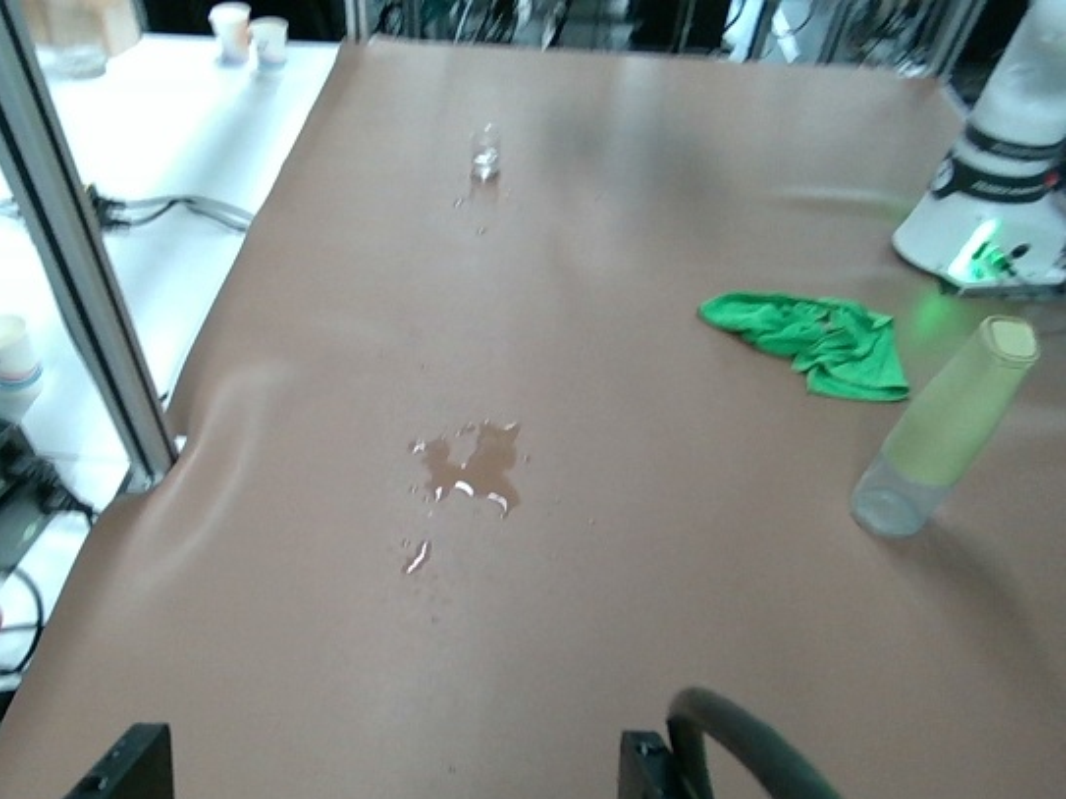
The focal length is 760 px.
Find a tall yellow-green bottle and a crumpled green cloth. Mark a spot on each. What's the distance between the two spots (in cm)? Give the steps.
Tall yellow-green bottle: pixel (939, 423), depth ≈ 66.9 cm
Crumpled green cloth: pixel (809, 334), depth ≈ 93.4 cm
Offset across the image ≈ 12.9 cm
Depth offset = 93.4 - 66.9 = 26.5 cm
Distance = sqrt(offset across the image^2 + depth offset^2) = sqrt(12.9^2 + 26.5^2) = 29.5 cm
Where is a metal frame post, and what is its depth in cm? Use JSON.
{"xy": [57, 236], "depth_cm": 57.8}
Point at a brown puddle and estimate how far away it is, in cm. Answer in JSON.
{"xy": [493, 462], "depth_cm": 83.4}
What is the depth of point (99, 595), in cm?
70.8
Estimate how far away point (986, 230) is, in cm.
99.3
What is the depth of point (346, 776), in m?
0.613
